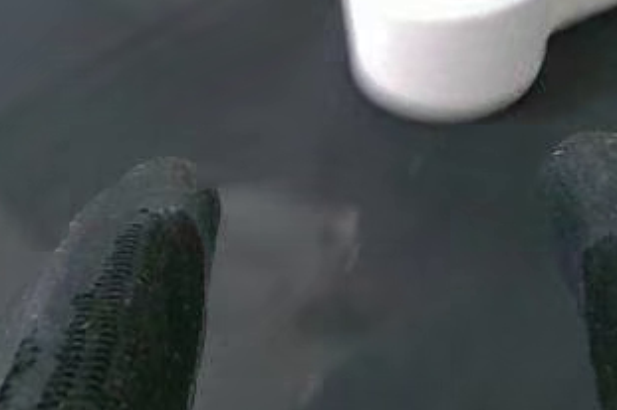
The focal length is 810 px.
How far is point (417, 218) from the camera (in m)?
0.20
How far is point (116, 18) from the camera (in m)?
0.27
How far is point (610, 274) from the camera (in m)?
0.08
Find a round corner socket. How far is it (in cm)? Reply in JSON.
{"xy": [439, 52], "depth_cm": 20.7}
